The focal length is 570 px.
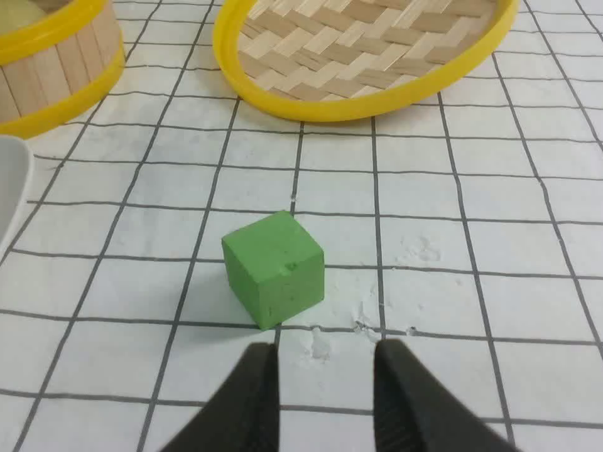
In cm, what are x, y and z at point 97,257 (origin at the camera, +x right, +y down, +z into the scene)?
(-10.0, 1.6, 27.7)

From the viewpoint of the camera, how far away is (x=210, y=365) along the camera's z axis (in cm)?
23.2

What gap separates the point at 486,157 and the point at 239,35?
8.02 inches

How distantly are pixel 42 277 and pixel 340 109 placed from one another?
189 mm

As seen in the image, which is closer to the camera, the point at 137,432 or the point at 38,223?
the point at 137,432

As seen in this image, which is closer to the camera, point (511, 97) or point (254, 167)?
point (254, 167)

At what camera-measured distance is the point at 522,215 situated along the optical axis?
29.7cm

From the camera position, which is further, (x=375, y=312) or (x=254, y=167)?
(x=254, y=167)

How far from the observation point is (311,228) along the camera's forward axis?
0.29 metres

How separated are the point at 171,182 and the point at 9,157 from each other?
87 millimetres

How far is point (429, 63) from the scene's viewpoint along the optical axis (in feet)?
1.22

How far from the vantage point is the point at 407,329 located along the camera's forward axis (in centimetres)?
24.4

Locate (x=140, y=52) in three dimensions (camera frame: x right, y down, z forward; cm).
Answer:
(-12.1, -13.1, 42.9)

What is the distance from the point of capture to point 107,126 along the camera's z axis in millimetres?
359

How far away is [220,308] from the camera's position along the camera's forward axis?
254 mm

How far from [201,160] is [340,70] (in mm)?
125

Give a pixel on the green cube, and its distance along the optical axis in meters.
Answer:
(274, 269), 0.226 meters

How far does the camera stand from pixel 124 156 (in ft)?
1.10
